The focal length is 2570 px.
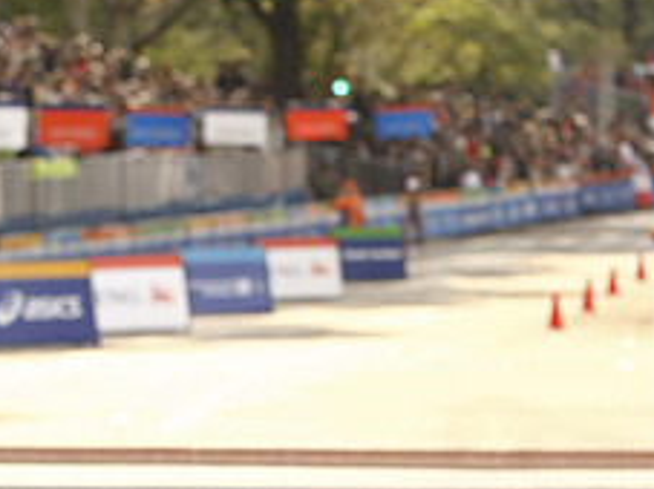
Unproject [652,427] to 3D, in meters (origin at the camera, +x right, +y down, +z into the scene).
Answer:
(2.52, 1.42, 20.08)

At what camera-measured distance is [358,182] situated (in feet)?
224

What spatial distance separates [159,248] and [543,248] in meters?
19.5

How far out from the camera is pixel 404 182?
228 feet

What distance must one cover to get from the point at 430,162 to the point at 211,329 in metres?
40.3

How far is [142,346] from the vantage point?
31.1 metres

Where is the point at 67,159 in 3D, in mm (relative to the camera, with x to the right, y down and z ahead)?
(-4606, -1513, 45620)

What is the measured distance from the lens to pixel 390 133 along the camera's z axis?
6513cm

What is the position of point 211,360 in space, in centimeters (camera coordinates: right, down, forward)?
(-126, 128, 2816)

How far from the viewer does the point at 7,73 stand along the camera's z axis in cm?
4711

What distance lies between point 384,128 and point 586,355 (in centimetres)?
3574

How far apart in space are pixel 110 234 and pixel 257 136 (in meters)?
7.62

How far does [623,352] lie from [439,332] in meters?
4.19

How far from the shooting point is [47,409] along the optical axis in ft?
70.9

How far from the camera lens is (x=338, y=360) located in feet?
91.5

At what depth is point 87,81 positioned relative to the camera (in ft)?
165

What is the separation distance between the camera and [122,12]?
59573mm
